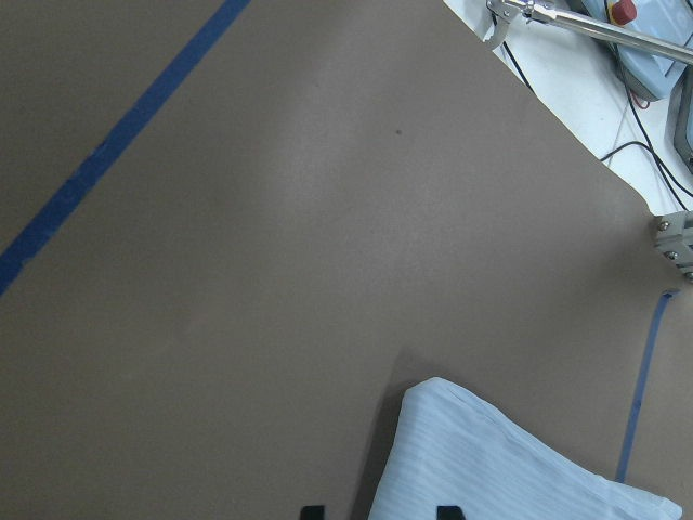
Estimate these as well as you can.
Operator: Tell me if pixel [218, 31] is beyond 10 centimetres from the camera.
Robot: Yes.
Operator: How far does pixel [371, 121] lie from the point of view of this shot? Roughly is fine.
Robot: Approx. 31 centimetres.
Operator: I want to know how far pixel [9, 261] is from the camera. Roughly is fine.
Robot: Approx. 21 centimetres.
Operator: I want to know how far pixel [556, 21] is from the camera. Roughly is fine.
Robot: Approx. 55 centimetres.
